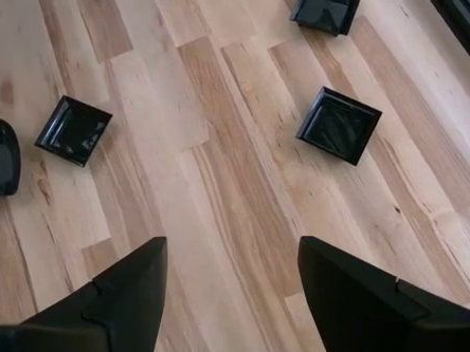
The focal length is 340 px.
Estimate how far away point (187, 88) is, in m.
0.37
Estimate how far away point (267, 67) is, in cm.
36.9
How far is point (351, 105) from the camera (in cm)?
33.5
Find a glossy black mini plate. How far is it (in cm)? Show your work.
Location: (341, 121)
Opposite edges: (310, 111), (369, 139)
Size in pixels = √((369 − 310)² + (139 − 111)²) = 65 px
Real size ≈ 6.1 cm
Depth = focal length × real size / size in pixels = 340 × 6.1 / 65 = 31.9 cm
